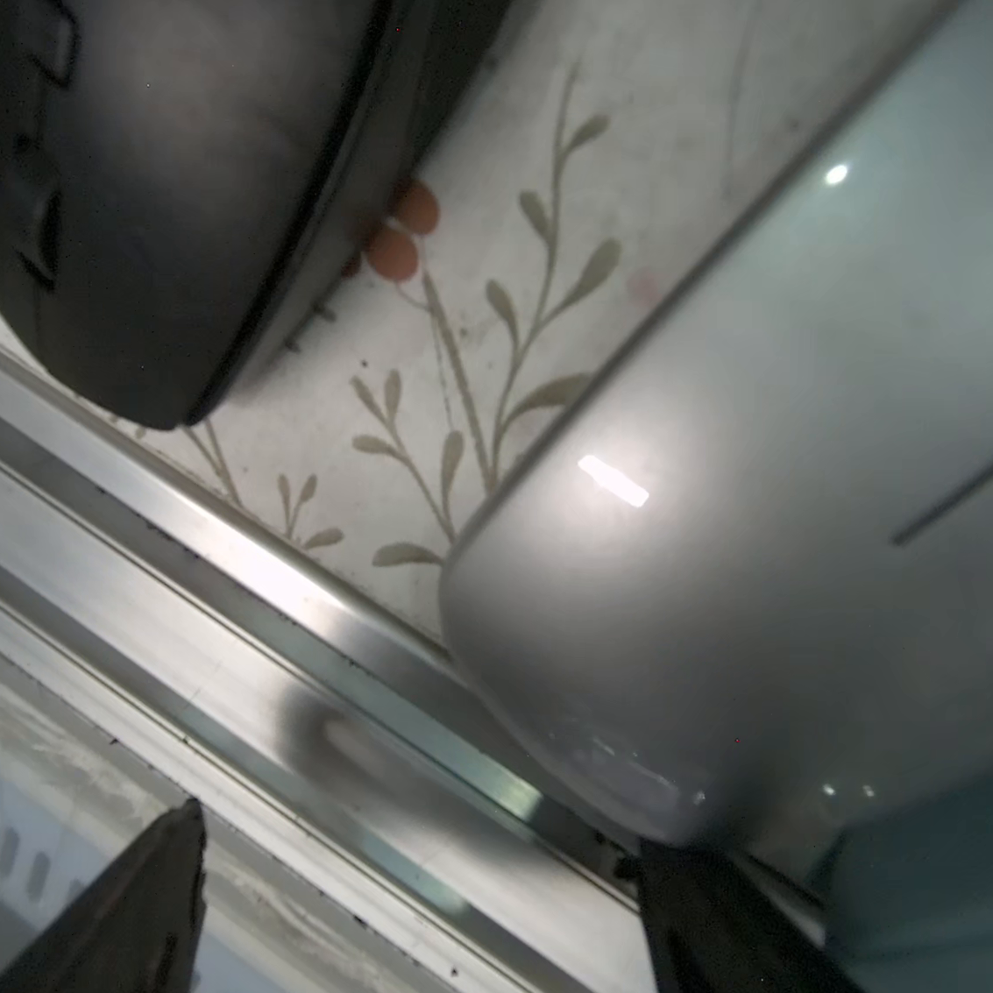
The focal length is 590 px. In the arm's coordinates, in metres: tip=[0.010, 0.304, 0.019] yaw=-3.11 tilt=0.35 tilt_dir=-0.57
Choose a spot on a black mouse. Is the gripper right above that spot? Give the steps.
Black mouse: at (175, 147)
Going straight down, the gripper lands at: (450, 794)
Offset right in the picture ≈ -0.023 m
Offset up in the picture ≈ 0.092 m
Picture right, in the arm's axes = (cos(yaw), sin(yaw)) = (cos(-3.11), sin(-3.11)) = (-1.000, -0.032)
Picture up, in the arm's axes = (-sin(yaw), cos(yaw)) = (0.032, -1.000)
Move = offset right × picture right + offset up × picture up = -0.023 × (-1.000, -0.032) + 0.092 × (0.032, -1.000) = (0.026, -0.091) m
New position = tip + move = (0.010, 0.304) + (0.026, -0.091) = (0.036, 0.213) m
Length of the move = √(0.026² + (-0.091)²) = 0.095 m
Lined up (within 0.02 m)? 0.095 ≥ 0.02, so no
